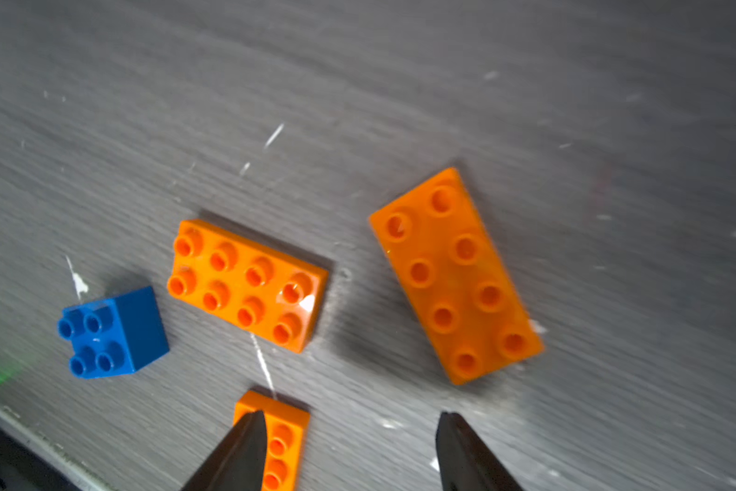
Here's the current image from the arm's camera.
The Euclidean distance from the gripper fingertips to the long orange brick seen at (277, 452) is 5.5 centimetres.
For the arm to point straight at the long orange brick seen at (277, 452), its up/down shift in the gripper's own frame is 3.9 centimetres down.
